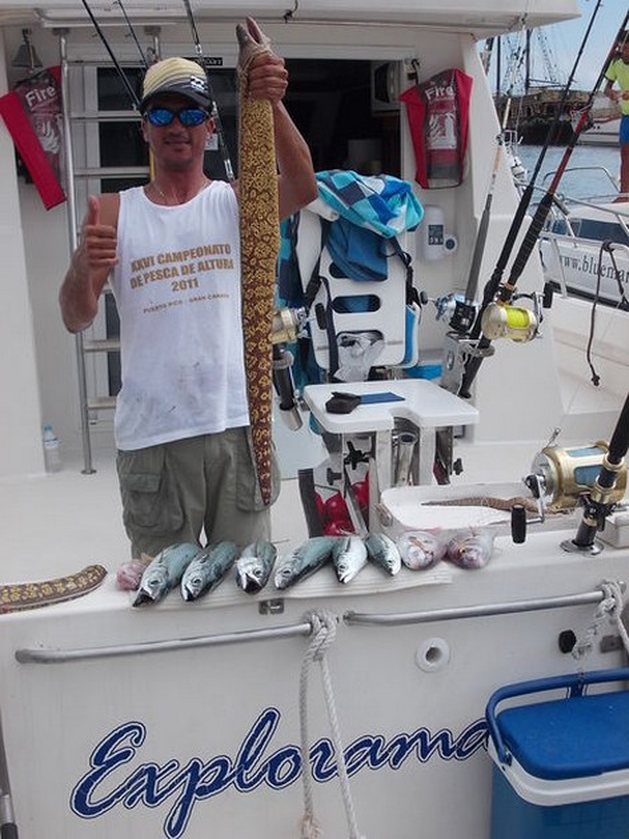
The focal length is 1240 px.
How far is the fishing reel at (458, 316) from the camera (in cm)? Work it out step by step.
Endpoints: (435, 312), (478, 312)
Physical span ≈ 13.6 cm
Span in the image = 478 − 435 = 43 px
Depth = focal length × physical span / span in the image = 1240 × 13.6 / 43 = 392.2 cm
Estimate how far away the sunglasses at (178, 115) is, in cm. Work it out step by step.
Endpoints: (146, 117), (209, 117)
Physical span ≈ 14.6 cm
Span in the image = 209 − 146 = 63 px
Depth = focal length × physical span / span in the image = 1240 × 14.6 / 63 = 287.4 cm
